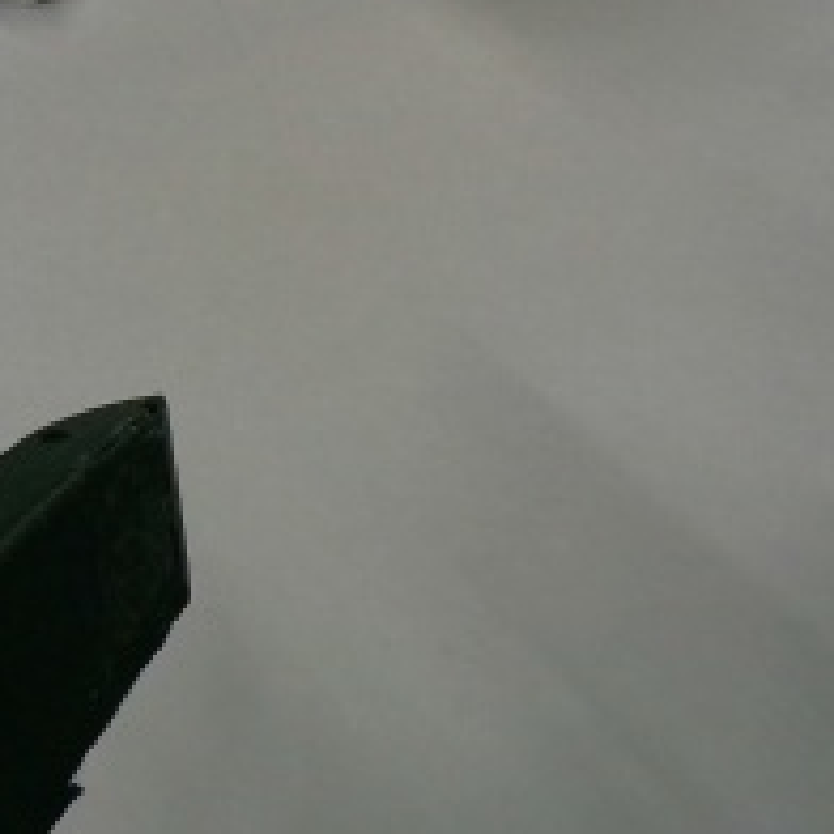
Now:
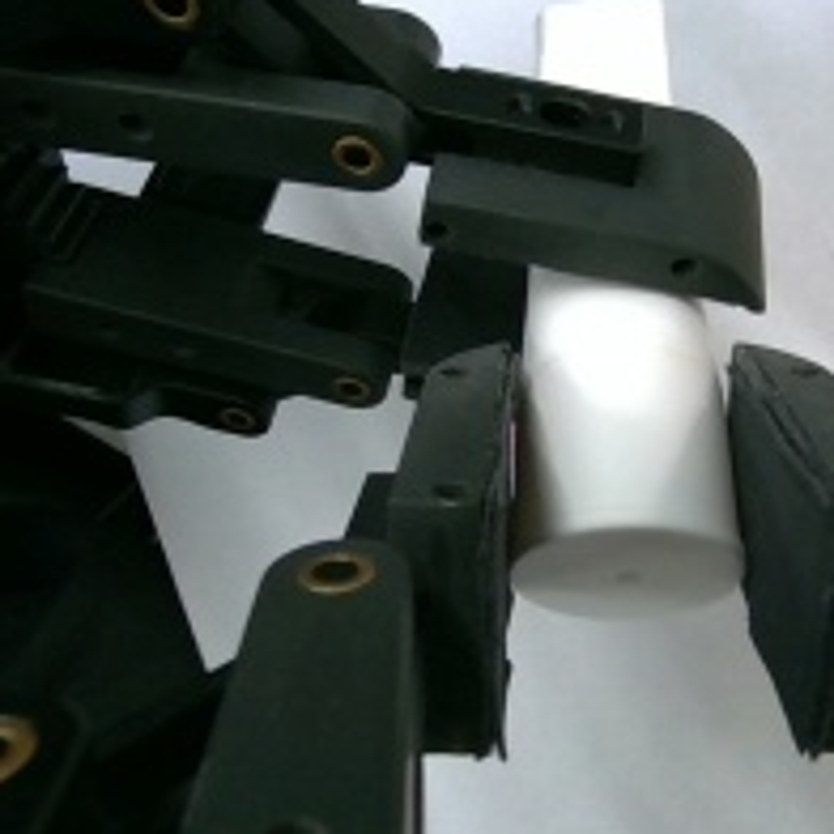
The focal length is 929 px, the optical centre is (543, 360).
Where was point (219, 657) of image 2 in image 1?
out of view
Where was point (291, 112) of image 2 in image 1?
moved
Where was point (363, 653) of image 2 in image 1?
on the gripper
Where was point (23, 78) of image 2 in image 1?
out of view
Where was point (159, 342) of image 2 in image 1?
out of view
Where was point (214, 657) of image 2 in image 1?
out of view
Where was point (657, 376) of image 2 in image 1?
out of view
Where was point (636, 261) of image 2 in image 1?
out of view
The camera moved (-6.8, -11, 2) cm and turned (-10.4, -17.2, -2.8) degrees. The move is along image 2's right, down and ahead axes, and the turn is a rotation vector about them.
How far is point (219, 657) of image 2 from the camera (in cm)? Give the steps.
In image 1: out of view, so can't triangulate
Depth by eye ≈ 21.7 cm
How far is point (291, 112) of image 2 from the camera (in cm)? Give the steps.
In image 1: it moved, so can't triangulate
Depth by eye ≈ 10.1 cm
